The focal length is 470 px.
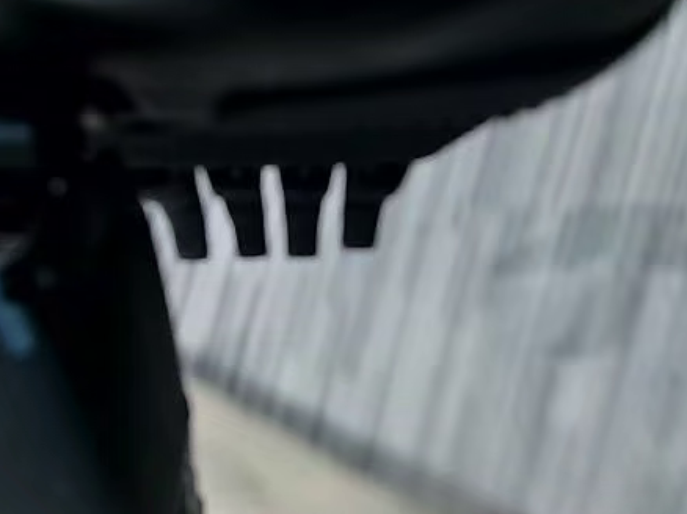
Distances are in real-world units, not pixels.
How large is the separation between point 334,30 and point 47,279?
0.040 m

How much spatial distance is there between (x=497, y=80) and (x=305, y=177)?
2.74 inches

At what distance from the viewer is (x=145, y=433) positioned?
6.4 cm

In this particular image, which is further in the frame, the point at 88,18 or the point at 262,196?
the point at 262,196

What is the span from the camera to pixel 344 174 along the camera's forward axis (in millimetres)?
124

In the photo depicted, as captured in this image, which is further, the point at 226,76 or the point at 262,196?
the point at 262,196

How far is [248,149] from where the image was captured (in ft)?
0.259

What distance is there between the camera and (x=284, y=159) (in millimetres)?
84

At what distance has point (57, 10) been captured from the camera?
0.043 metres

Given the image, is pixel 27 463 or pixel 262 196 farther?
pixel 262 196

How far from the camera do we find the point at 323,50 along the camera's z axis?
0.165 ft

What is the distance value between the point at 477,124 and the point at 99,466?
6.9cm

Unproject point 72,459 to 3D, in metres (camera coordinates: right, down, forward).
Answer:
(-0.033, 0.025, 0.054)

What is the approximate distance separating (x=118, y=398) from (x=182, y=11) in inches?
1.81

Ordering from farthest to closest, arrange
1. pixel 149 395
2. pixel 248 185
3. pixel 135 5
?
pixel 248 185
pixel 149 395
pixel 135 5

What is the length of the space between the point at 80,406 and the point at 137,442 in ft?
0.041

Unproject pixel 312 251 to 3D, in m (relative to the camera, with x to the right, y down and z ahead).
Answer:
(-0.010, -0.002, 0.150)

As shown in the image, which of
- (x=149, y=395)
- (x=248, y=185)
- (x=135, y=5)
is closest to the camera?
(x=135, y=5)

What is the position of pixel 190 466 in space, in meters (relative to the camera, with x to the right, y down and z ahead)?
(-0.028, 0.039, 0.085)

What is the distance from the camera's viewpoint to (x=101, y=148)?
6.0 centimetres

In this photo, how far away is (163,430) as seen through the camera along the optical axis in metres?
0.068

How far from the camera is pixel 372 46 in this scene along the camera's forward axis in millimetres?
51
